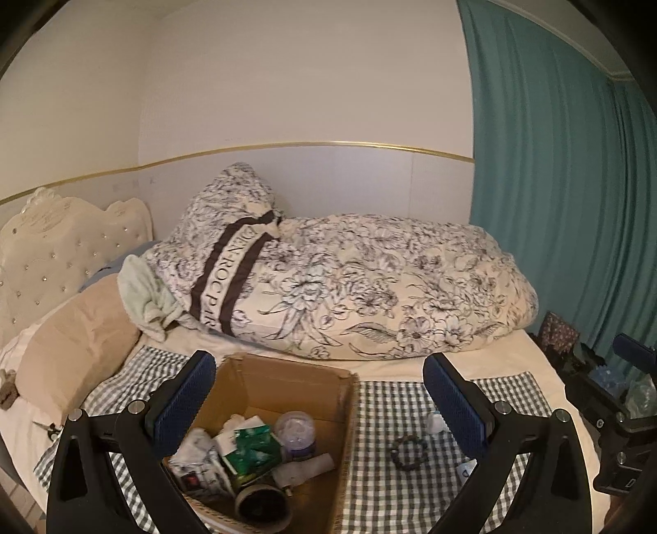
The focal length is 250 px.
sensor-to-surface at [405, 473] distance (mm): 325
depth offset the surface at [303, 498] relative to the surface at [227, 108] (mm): -825
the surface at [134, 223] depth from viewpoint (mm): 1292
